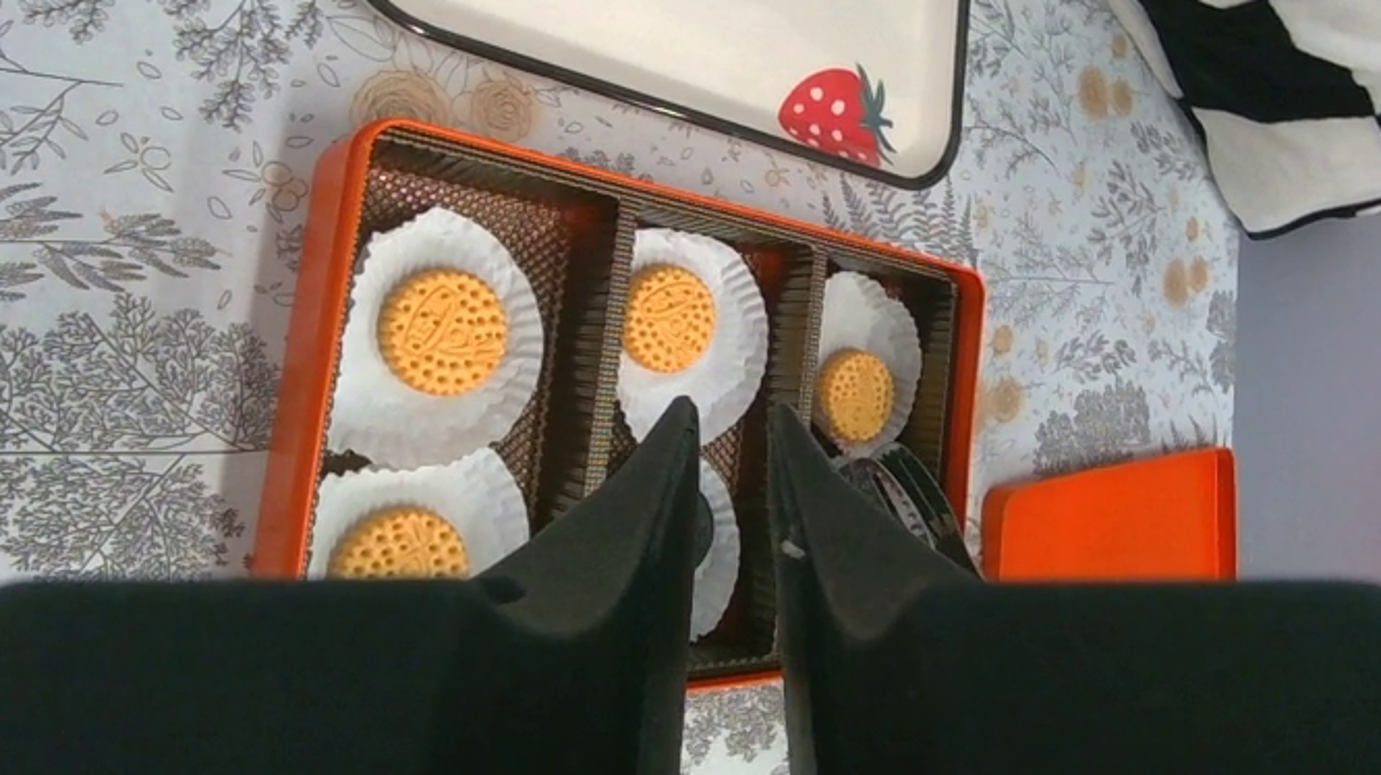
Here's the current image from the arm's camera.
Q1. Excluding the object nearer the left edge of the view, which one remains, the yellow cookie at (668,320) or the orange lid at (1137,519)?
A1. The orange lid.

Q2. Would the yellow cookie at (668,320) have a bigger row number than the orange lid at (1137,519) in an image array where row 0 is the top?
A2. No.

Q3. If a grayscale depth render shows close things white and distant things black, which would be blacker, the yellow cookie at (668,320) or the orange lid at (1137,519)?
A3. The orange lid.

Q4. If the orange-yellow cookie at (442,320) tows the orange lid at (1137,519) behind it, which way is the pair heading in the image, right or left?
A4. Left.

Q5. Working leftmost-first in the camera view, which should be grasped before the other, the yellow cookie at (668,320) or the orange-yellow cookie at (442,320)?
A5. The orange-yellow cookie.

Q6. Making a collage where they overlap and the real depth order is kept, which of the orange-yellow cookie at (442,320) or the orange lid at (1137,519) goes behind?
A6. The orange lid.

